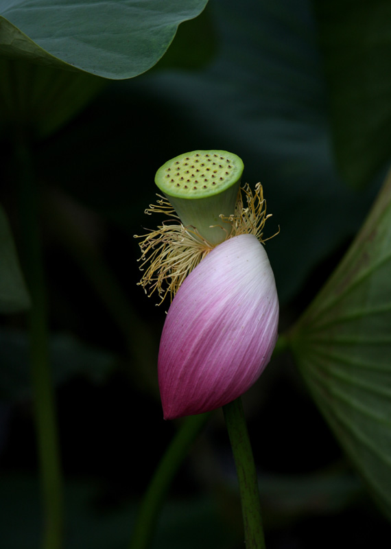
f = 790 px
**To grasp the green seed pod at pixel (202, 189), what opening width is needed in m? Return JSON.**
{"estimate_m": 0.047}

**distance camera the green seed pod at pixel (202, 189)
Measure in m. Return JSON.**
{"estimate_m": 0.382}

